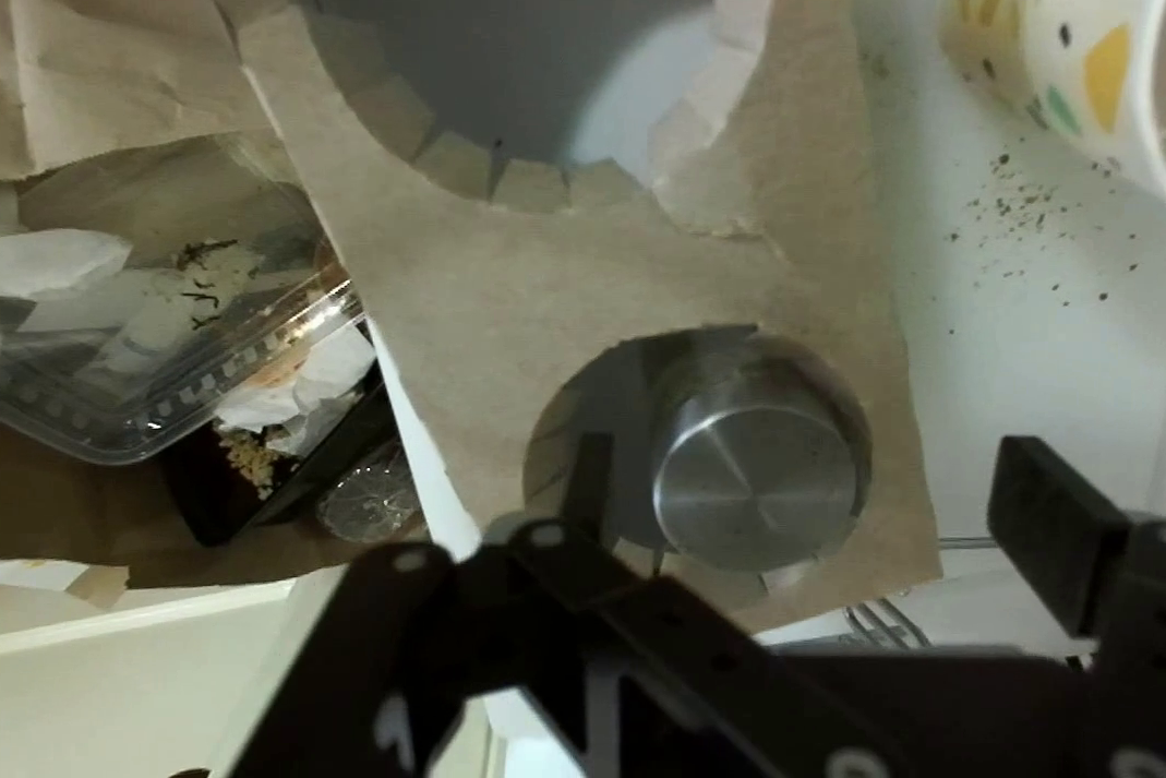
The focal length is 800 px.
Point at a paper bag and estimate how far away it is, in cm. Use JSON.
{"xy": [532, 272], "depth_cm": 16.2}
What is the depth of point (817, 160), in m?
0.155
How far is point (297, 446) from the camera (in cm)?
44.3
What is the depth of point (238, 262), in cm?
45.6
